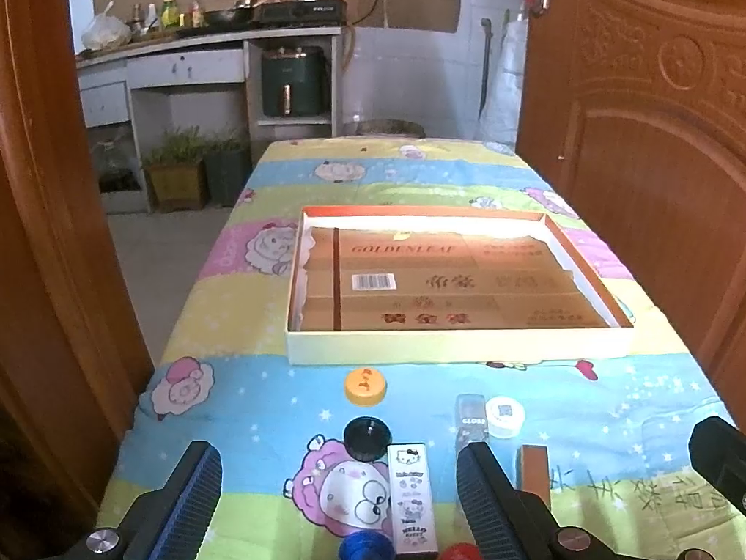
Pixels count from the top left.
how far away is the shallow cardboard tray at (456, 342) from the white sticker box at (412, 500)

Approx. 13.4 centimeters

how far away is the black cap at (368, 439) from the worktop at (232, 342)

Approx. 15.2 centimeters

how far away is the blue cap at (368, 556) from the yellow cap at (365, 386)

Approx. 12.8 centimeters

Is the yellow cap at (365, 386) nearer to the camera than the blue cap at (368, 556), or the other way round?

The blue cap

